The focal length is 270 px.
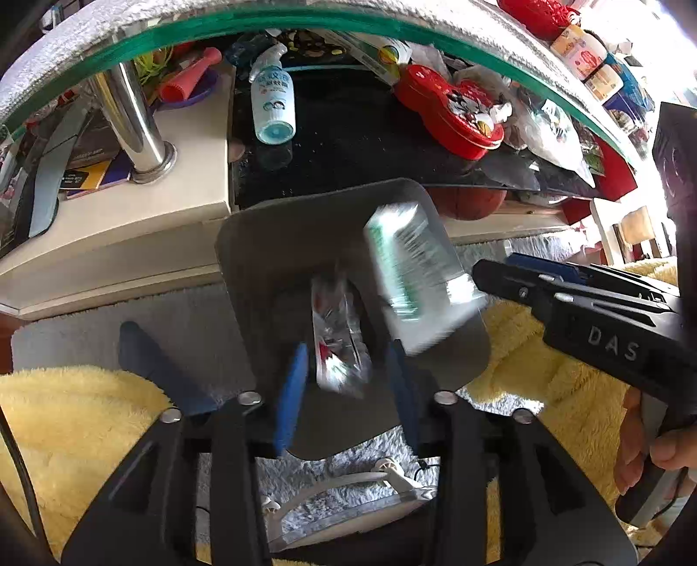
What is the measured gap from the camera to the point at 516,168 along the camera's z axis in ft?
1.121

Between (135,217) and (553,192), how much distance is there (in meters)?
0.640

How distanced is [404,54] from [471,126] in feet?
0.450

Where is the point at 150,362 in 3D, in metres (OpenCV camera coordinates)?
(-0.313, 0.130, 0.322)

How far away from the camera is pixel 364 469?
36.5 cm

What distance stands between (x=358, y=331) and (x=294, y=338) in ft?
0.152

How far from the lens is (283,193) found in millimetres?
224

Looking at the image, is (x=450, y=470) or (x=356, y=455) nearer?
(x=450, y=470)

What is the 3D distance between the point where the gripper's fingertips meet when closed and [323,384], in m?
0.064

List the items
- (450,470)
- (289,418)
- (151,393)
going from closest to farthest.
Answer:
(450,470)
(289,418)
(151,393)

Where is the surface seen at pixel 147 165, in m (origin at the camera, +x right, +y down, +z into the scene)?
(-0.181, -0.103, 0.173)

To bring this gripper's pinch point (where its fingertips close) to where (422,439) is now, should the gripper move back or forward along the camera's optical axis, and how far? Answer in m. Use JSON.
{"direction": "back", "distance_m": 0.068}

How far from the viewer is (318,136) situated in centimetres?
24.8

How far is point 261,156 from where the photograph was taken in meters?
0.226

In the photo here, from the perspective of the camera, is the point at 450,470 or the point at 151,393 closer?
the point at 450,470

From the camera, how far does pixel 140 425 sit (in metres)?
0.162

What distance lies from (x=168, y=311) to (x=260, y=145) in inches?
11.64

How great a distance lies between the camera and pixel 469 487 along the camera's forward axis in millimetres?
41

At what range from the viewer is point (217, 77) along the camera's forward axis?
222 mm

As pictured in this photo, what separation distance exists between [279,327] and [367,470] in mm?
349

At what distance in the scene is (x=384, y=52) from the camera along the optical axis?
247 millimetres

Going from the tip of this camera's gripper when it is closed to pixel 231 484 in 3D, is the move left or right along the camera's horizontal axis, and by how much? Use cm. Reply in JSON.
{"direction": "left", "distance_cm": 2.6}

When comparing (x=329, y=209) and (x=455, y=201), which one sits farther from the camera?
(x=455, y=201)

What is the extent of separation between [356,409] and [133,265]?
295mm

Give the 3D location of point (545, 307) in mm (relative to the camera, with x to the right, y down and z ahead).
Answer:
(76, 11, 84)

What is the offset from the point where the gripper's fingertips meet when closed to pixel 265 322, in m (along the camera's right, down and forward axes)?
(-0.057, -0.006, 0.047)

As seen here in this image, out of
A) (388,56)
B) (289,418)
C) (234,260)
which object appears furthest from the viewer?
(388,56)
